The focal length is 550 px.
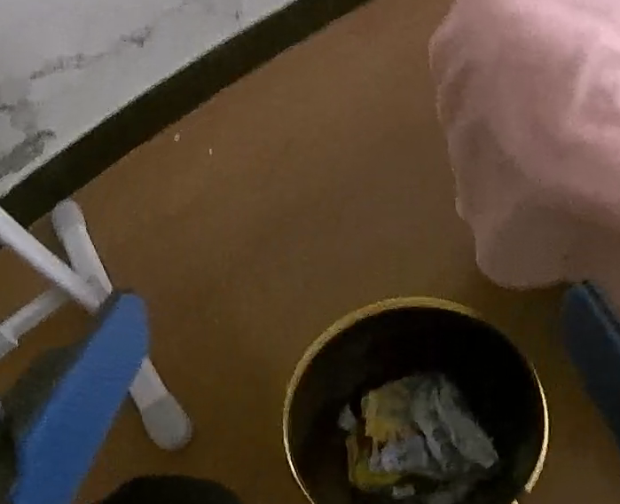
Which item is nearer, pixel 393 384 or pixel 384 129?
pixel 393 384

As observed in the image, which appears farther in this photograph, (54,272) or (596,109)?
(54,272)

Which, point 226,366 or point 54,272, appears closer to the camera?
point 54,272

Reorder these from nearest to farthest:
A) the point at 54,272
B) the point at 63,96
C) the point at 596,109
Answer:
1. the point at 596,109
2. the point at 54,272
3. the point at 63,96

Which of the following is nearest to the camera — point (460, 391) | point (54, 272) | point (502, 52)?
point (502, 52)

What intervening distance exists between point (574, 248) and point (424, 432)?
276mm

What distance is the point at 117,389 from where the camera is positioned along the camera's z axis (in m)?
0.107

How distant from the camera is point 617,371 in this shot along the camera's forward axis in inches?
3.47

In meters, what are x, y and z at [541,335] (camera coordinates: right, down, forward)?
(0.312, 0.125, 0.698)

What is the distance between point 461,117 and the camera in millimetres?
513

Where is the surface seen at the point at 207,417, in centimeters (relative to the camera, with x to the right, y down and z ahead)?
(-14.7, 24.1, 75.2)

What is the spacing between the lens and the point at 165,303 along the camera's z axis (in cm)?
85.0

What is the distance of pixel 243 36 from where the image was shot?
3.223 ft

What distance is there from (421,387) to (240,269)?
354 millimetres

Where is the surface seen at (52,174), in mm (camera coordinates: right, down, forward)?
(-488, -127, 943)

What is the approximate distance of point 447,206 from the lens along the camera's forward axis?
82.3 cm

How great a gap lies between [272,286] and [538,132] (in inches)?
19.81

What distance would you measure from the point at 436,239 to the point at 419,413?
0.292 metres

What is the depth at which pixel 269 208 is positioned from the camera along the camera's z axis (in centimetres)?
89.2

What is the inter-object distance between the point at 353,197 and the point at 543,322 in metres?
0.355

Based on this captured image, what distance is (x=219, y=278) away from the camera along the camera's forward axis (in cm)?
84.9

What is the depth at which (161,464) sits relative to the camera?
0.732 m

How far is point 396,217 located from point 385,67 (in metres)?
0.331
